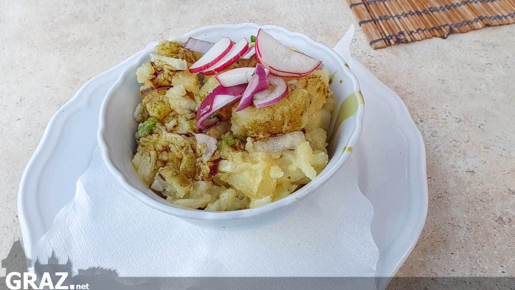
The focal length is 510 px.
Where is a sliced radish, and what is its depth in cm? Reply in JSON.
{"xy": [283, 57], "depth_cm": 26.4}
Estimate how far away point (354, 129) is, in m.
0.255
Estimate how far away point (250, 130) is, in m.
0.251
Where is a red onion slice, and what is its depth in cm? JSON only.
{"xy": [216, 103], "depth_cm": 25.3}
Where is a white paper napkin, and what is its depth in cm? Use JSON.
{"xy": [208, 249], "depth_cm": 26.4}
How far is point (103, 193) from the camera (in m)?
0.283
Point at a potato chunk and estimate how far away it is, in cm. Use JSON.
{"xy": [273, 117], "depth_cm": 24.6}
